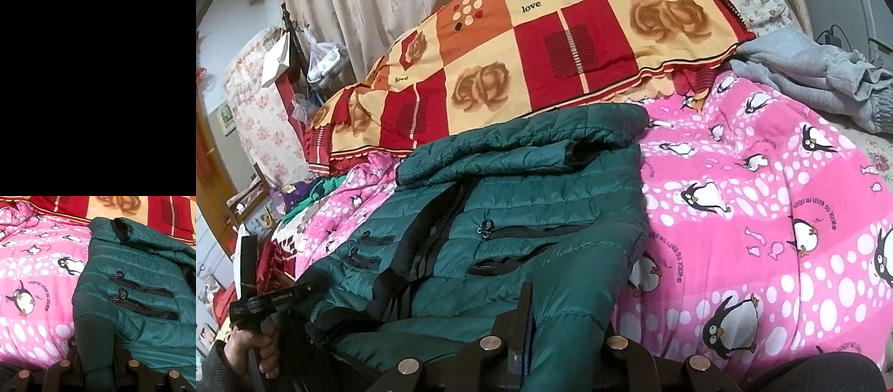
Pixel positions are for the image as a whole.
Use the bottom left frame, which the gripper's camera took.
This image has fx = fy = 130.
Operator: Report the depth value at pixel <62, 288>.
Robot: It's 0.20 m away.
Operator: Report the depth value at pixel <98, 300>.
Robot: It's 0.13 m away.
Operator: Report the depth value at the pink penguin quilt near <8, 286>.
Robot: It's 0.19 m away.
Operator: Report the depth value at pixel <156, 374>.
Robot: It's 0.07 m away.
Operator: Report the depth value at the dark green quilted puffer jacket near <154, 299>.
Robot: It's 0.18 m away.
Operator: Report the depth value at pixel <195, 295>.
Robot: It's 0.19 m away.
